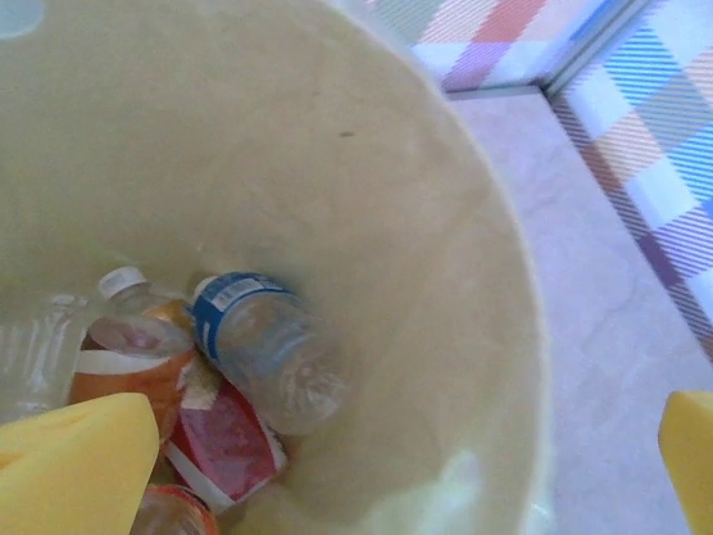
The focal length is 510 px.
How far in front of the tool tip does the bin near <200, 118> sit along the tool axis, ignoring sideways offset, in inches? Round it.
7 inches forward.
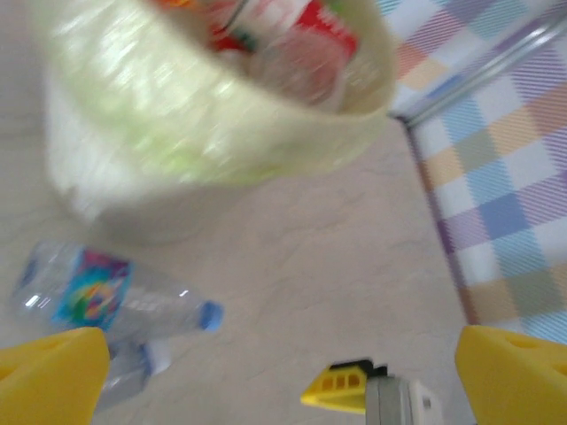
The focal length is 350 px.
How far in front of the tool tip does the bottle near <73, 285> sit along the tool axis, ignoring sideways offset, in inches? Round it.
7 inches forward.
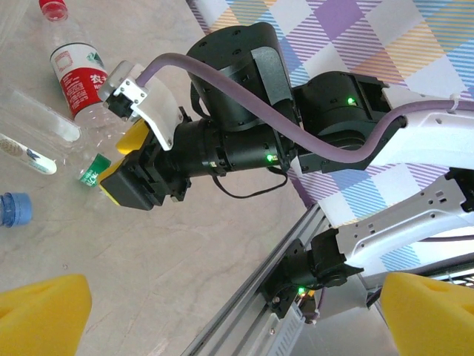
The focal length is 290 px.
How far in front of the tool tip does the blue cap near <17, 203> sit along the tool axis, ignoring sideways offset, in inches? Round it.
6 inches forward.
